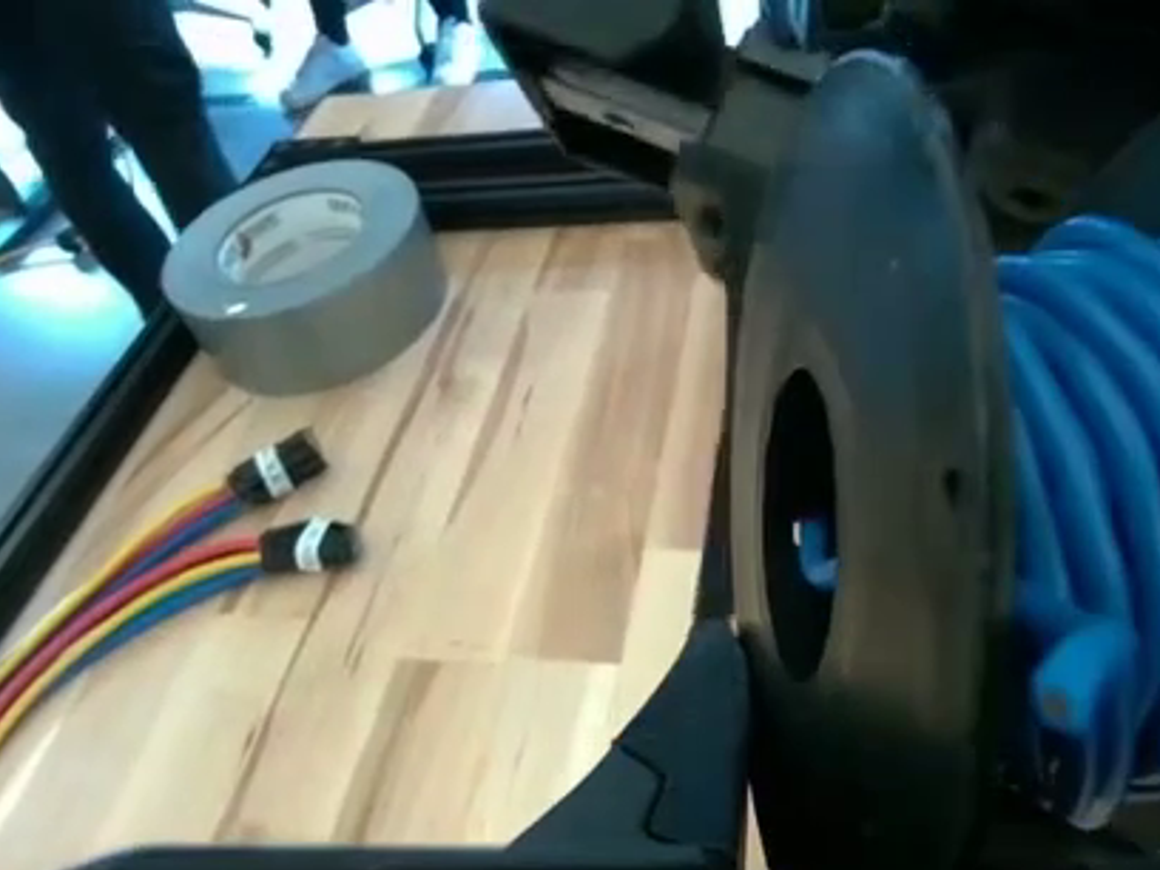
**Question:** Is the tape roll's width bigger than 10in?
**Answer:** No.

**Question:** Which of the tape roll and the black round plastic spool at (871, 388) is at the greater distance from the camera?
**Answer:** The tape roll.

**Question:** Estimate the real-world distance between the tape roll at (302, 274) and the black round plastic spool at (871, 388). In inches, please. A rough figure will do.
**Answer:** 17in.

